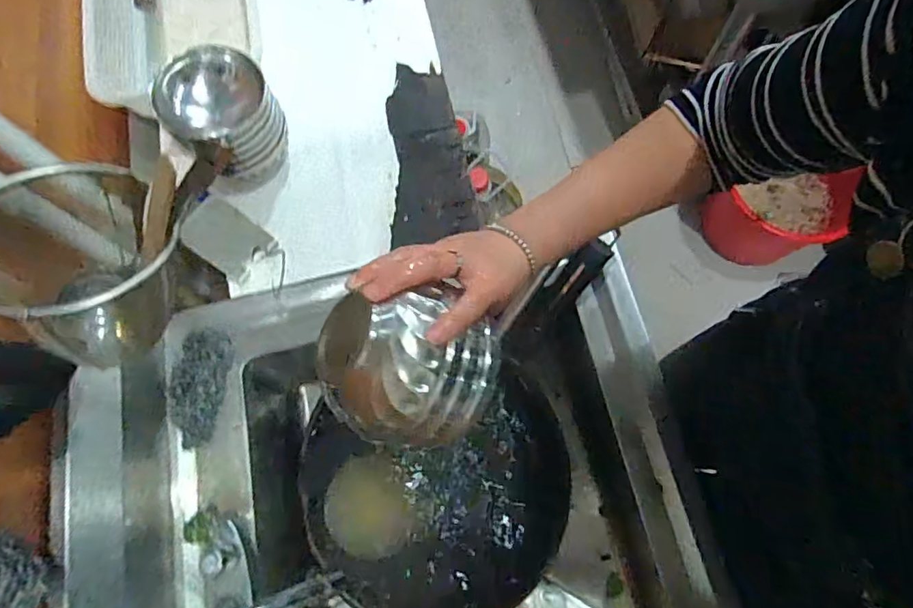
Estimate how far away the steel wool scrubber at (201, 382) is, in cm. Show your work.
Endpoints: (211, 329), (184, 448)
True size ≈ 13.7 cm
Size in the image = sqrt((211 - 184)^2 + (448 - 329)^2) = 122 px
Focal length ≈ 550 px
Depth = focal length * true size / size in the image = 550 * 13.7 / 122 = 61.8 cm
